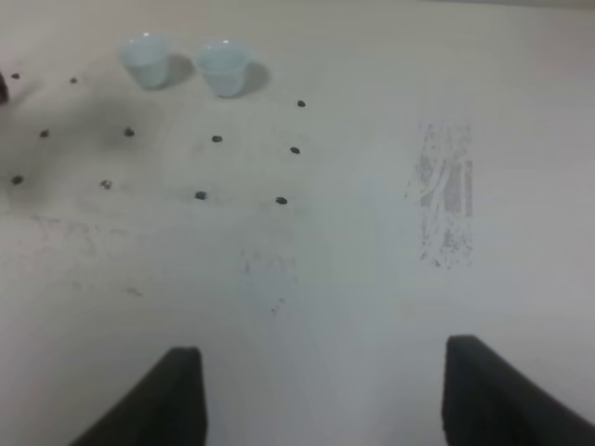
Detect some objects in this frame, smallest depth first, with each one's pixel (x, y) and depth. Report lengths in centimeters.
white plastic cup: [222, 64]; 57.3 cm
white plastic cup: [145, 57]; 58.2 cm

